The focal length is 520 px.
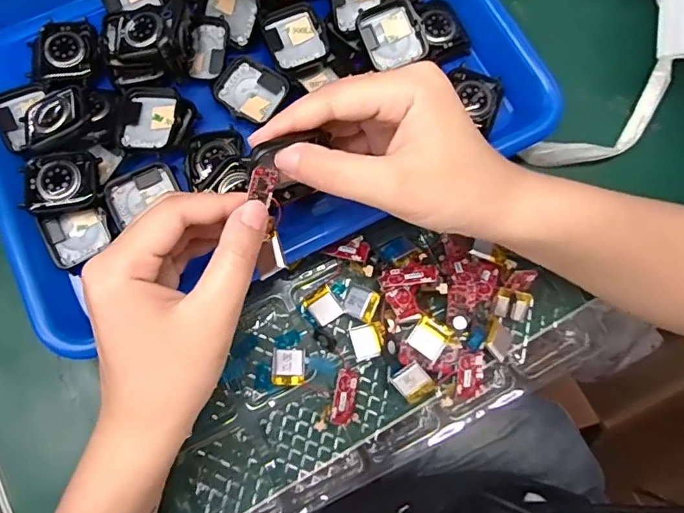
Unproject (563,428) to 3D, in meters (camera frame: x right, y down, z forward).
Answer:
(0.192, 0.150, 0.508)

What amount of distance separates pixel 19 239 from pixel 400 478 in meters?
0.36

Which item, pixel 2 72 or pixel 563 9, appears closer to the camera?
pixel 2 72

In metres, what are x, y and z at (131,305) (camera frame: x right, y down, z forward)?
(-0.085, 0.019, 0.200)

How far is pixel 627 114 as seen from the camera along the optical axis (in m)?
0.36

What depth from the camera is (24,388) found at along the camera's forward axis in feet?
0.91

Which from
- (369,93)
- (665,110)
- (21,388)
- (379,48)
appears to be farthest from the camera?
(665,110)

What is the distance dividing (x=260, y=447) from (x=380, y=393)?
0.07 meters

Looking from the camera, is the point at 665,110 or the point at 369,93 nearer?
the point at 369,93

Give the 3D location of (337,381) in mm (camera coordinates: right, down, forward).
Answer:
(-5, 69, 298)

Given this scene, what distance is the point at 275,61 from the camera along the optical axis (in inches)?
12.06

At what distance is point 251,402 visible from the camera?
29.9 centimetres

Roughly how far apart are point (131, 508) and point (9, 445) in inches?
4.42

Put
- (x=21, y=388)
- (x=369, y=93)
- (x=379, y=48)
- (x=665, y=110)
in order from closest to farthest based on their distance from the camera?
(x=369, y=93)
(x=21, y=388)
(x=379, y=48)
(x=665, y=110)

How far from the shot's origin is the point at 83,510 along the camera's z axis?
8.64 inches

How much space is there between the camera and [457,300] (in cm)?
30.9

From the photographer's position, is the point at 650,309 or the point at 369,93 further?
the point at 650,309

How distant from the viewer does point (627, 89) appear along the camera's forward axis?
36.6 cm

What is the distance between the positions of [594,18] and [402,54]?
0.16 metres

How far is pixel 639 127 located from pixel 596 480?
313 millimetres

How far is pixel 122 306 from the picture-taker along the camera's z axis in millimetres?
200

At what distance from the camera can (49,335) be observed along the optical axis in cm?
25.6

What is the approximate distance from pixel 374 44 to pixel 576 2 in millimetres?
170
